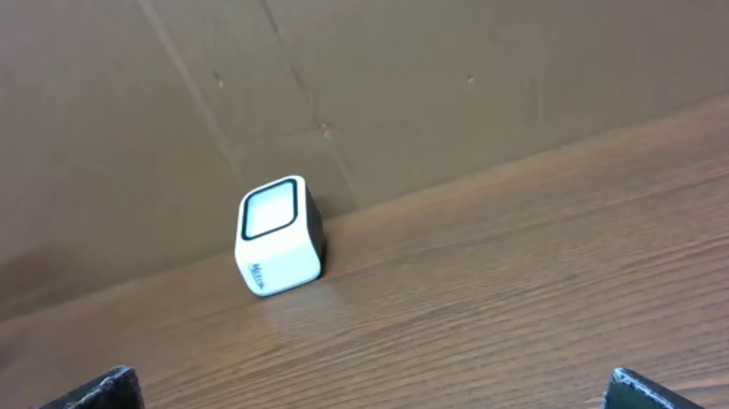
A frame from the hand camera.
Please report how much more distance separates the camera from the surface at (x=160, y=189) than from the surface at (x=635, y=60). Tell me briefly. Close to 15.9 centimeters.
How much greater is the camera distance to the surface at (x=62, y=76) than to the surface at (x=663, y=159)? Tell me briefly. Close to 16.0 centimeters.
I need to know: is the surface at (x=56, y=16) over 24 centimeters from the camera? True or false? true
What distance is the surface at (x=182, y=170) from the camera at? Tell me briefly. Roughly 67.3 centimeters.
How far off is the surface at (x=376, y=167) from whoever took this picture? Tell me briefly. 63.0 centimeters, roughly.
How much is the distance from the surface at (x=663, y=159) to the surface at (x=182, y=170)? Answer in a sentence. It comes to 59.1 centimeters.
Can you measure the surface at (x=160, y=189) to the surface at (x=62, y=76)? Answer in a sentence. The distance is about 19.0 centimeters.
